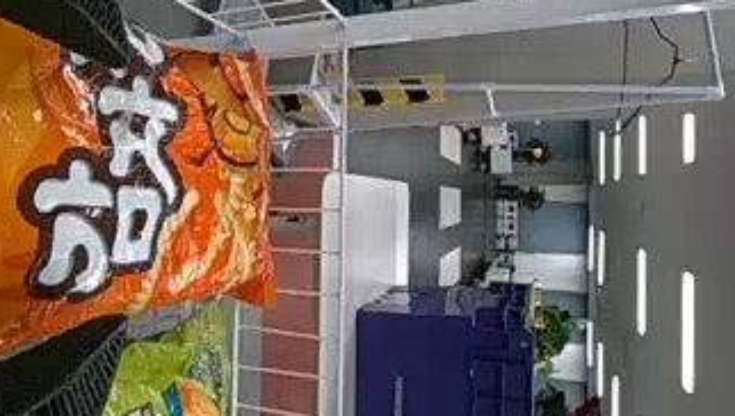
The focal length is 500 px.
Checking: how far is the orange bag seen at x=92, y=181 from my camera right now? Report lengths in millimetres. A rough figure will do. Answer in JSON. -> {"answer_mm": 175}
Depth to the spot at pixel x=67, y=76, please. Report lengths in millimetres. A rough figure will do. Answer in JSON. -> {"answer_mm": 169}
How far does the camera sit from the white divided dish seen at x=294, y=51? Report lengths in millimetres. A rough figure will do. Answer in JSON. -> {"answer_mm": null}
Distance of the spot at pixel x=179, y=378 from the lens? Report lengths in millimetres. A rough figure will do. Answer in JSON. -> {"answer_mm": 263}
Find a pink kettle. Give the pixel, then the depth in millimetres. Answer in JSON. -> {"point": null, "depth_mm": null}
